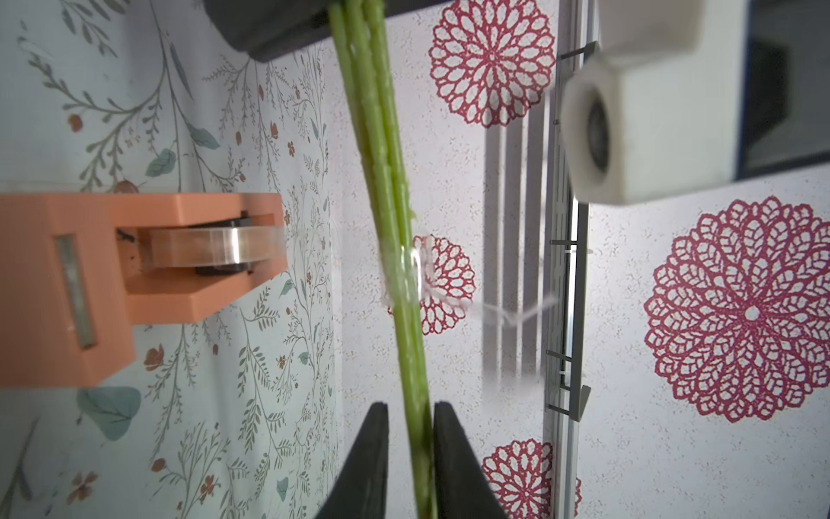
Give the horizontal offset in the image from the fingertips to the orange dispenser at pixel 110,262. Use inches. Left: 3.1 inches
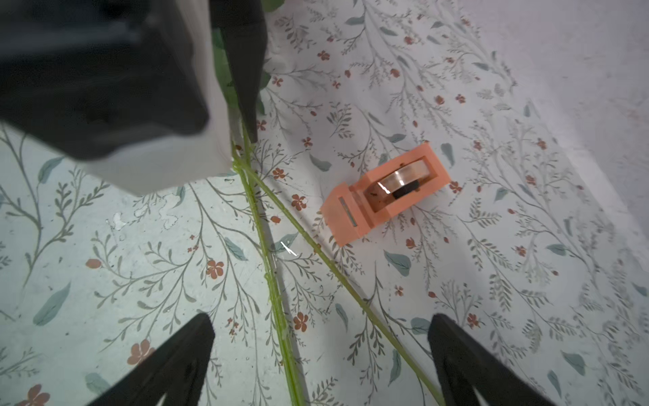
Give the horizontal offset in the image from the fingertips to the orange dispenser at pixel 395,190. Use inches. Right: 2.5 inches
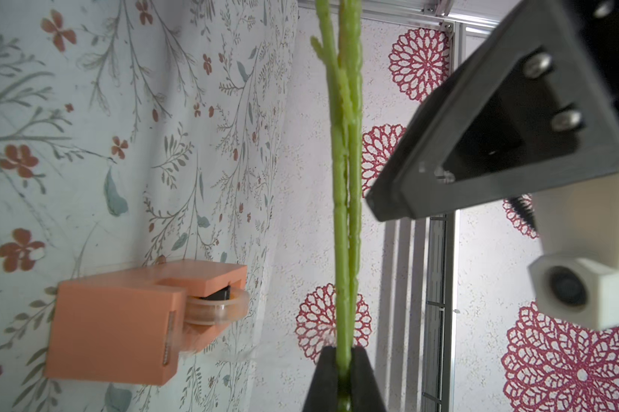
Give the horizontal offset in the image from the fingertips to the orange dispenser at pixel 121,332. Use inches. Left: 4.4 inches
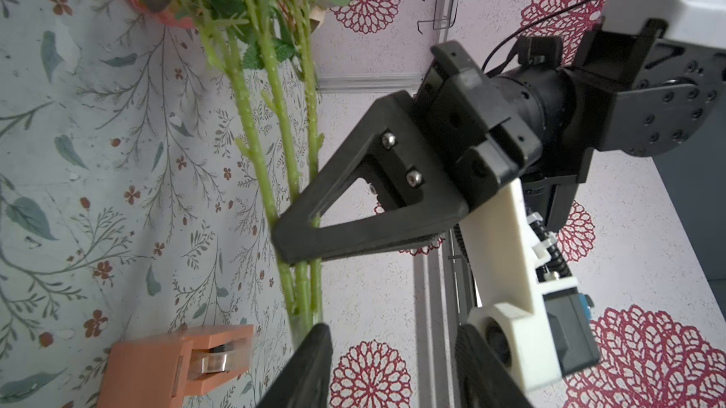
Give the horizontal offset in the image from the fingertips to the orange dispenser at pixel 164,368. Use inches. Left: 7.0 inches
